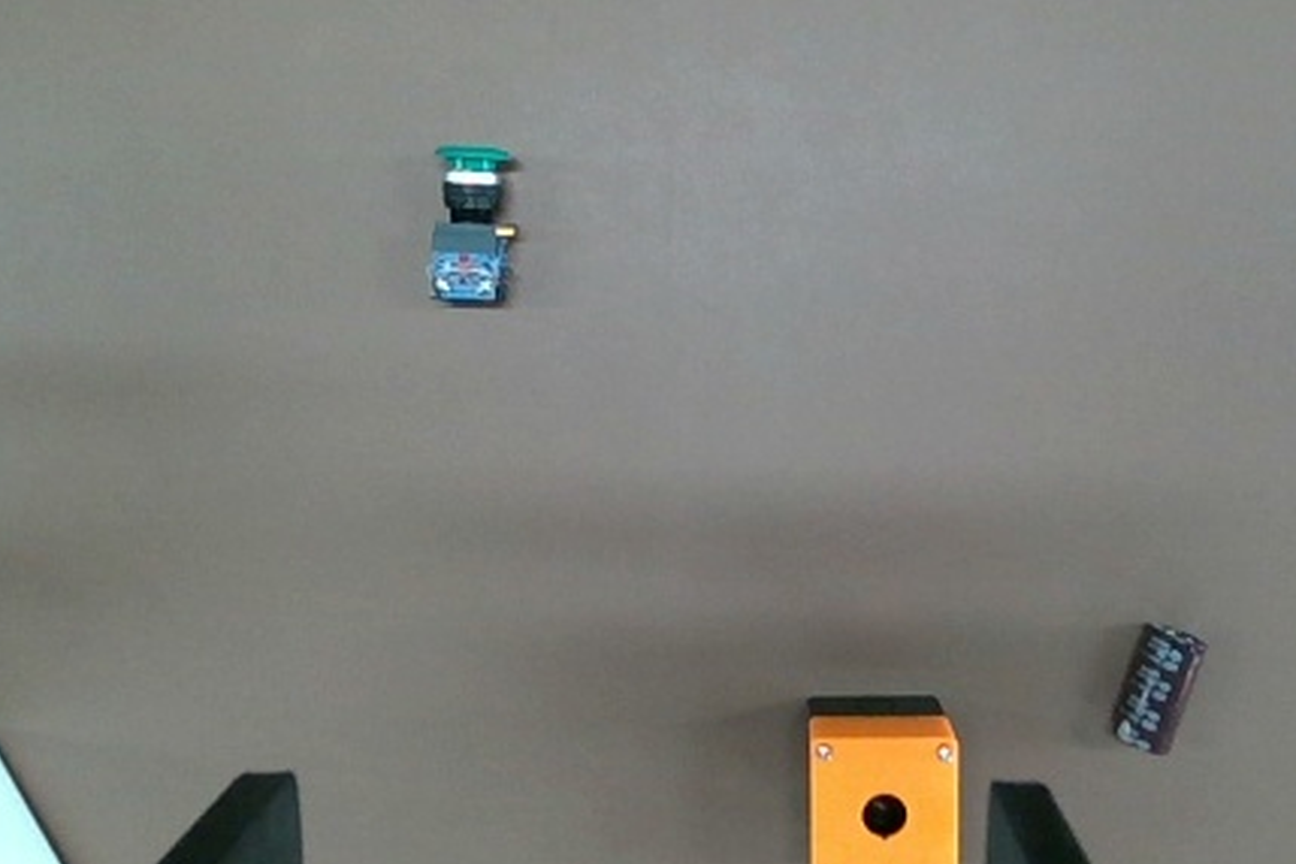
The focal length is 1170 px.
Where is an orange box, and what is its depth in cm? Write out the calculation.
Pixel: (883, 756)
Endpoints: (811, 793), (959, 793)
Size in the image = 959 - 811 = 148 px
True size ≈ 7.2 cm
Depth = focal length × true size / size in the image = 1170 × 7.2 / 148 = 56.9 cm
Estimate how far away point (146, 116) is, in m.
0.621
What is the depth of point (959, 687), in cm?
62.9
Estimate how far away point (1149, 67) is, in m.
0.601
